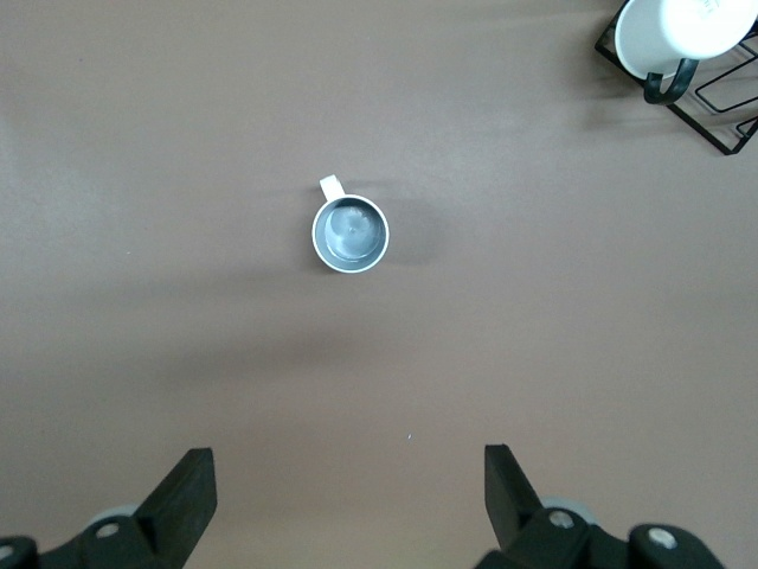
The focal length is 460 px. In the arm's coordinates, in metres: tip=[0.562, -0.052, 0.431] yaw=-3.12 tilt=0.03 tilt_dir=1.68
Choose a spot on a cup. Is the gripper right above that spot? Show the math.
Cup: at (351, 230)
Going straight down, the gripper lands at: (369, 283)
Gap right in the image ~ -0.021 m
Gap up in the image ~ 0.068 m
Image right, in the arm's axes = (cos(yaw), sin(yaw)) = (cos(-3.12), sin(-3.12)) = (-1.000, -0.022)
Image up, in the arm's axes = (-sin(yaw), cos(yaw)) = (0.022, -1.000)
Move = gap right * image right + gap up * image up = -0.021 * (-1.000, -0.022) + 0.068 * (0.022, -1.000) = (0.022, -0.068) m
Goal = tip + move = (0.562, -0.052) + (0.022, -0.068) = (0.584, -0.120) m
Length of the move = sqrt(0.022**2 + (-0.068)**2) = 0.071 m
Lined up (within 0.02 m)? 0.071 >= 0.02, so no
